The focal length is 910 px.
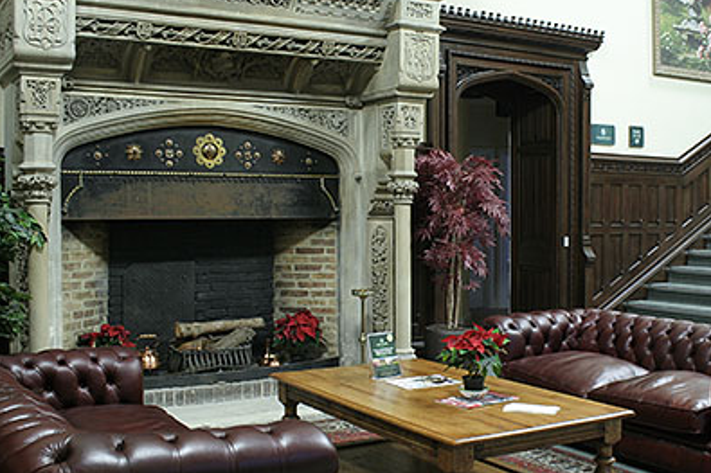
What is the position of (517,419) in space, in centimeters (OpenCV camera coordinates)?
(70, 79, 390)

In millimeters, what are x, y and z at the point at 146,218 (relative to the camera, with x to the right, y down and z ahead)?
(-1402, -122, 6262)

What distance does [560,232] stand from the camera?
26.5 ft

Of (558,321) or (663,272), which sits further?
(663,272)

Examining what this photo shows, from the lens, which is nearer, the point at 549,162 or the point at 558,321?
the point at 558,321

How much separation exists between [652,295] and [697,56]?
2524 mm

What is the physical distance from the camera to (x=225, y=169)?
21.3 ft

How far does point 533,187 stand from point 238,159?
3039mm

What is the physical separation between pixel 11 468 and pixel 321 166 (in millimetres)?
4373

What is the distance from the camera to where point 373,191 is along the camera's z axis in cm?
683

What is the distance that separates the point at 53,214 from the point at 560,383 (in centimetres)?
331

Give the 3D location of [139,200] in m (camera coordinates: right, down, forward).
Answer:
(-1.45, -0.24, 6.24)

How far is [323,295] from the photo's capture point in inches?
276

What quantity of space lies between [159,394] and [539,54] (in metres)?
4.23

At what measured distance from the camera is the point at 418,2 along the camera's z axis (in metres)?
6.39

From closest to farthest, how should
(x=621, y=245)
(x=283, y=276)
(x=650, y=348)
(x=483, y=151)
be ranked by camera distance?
(x=650, y=348) < (x=283, y=276) < (x=621, y=245) < (x=483, y=151)

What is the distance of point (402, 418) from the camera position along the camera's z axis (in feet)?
13.0

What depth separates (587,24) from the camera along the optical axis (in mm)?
8344

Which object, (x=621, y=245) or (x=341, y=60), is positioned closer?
(x=341, y=60)

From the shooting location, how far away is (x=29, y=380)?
460 centimetres

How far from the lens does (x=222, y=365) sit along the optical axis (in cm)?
648

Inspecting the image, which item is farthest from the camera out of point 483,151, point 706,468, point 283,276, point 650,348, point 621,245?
point 483,151

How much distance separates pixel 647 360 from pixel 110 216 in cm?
361
